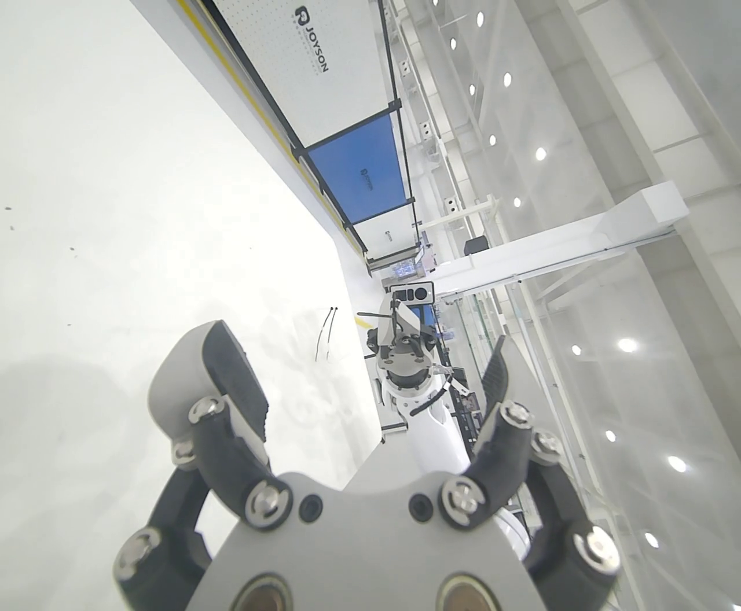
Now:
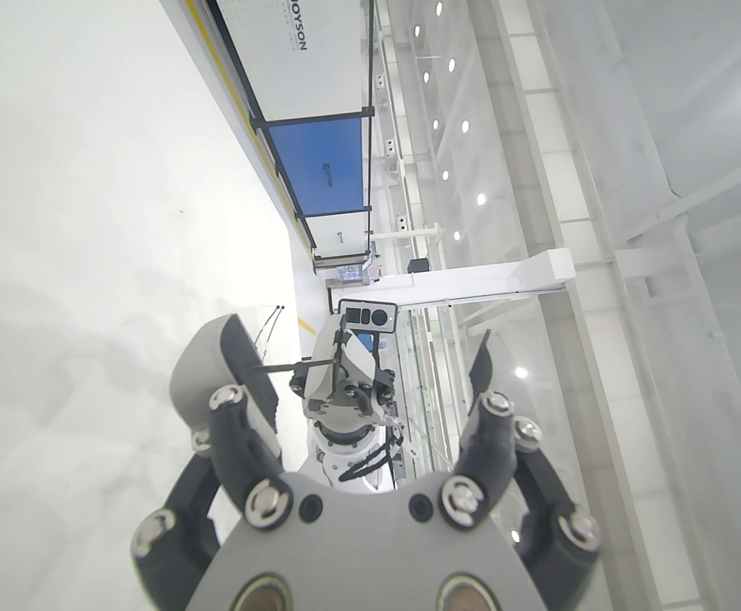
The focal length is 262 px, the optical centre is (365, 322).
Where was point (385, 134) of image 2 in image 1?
[419, 118]
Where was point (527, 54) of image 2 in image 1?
out of view
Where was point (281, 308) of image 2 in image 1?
[335, 309]
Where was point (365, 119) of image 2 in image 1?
[393, 113]
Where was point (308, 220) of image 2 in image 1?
[356, 227]
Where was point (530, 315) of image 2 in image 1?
[630, 273]
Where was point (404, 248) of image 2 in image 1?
[458, 230]
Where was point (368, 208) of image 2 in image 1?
[411, 200]
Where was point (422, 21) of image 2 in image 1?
out of view
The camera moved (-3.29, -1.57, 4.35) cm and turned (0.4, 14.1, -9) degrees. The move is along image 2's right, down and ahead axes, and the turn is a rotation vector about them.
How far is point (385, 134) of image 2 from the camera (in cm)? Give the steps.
In image 1: (419, 118)
Lens distortion: small
With the camera's turn undone = (419, 118) rotated by (-0.4, -14.1, 9) degrees = (384, 133)
Shift in x = 384 - 385 = -1 px, too small to triangulate
Depth ≈ 557.4 cm
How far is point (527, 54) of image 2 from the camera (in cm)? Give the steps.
In image 1: out of view, so can't triangulate
Depth ≈ 333.6 cm
